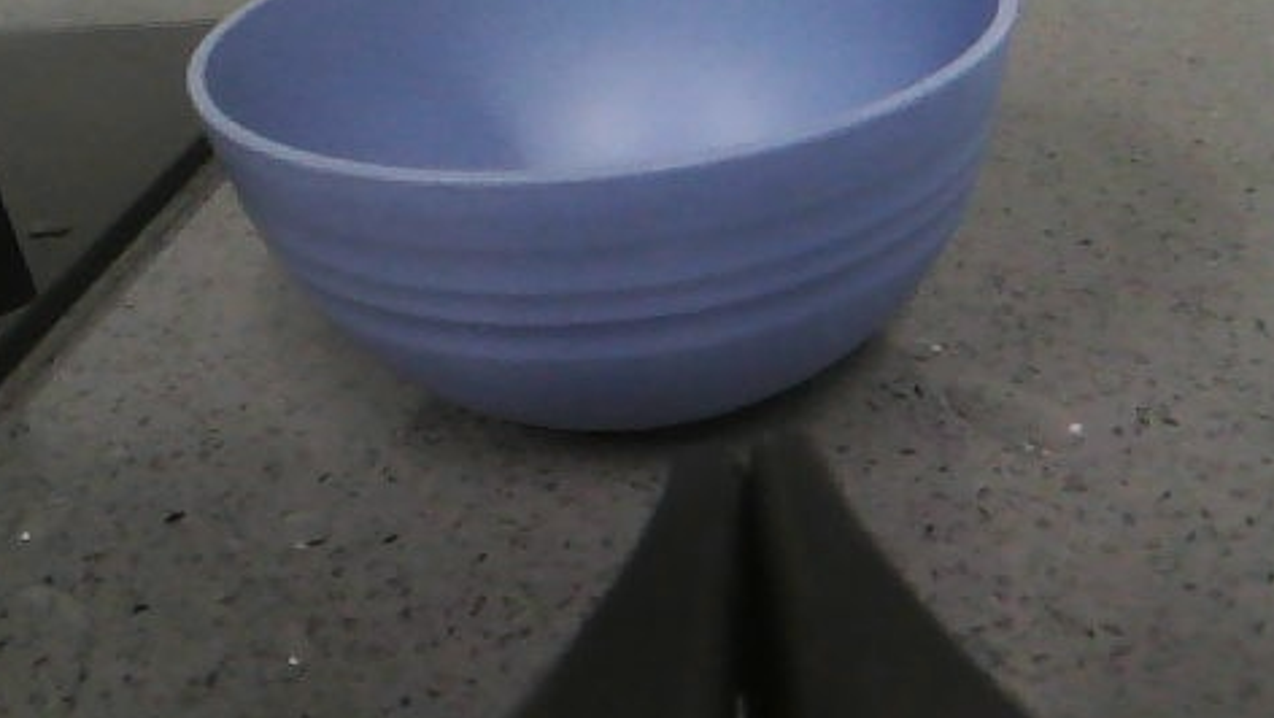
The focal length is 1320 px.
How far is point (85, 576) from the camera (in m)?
0.224
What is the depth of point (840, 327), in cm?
21.8
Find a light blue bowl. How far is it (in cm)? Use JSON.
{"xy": [600, 141], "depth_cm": 31.9}
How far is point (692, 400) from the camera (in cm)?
22.0
